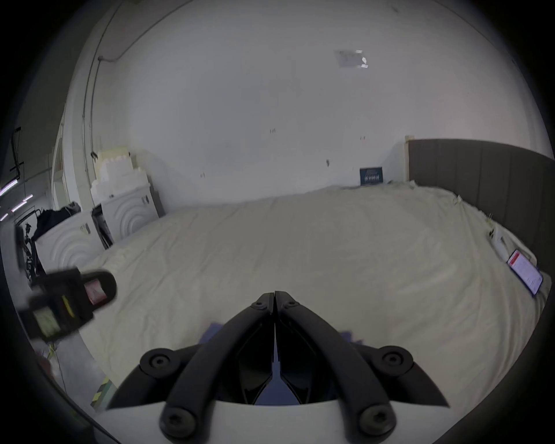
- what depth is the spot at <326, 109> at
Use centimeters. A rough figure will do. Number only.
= 90
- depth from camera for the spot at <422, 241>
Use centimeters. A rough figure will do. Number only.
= 33
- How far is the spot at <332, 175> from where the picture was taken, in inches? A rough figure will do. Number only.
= 42
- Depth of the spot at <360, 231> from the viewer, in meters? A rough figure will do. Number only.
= 0.45
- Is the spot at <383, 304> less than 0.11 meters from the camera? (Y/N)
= N
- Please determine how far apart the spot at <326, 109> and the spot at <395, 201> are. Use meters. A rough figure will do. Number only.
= 0.76
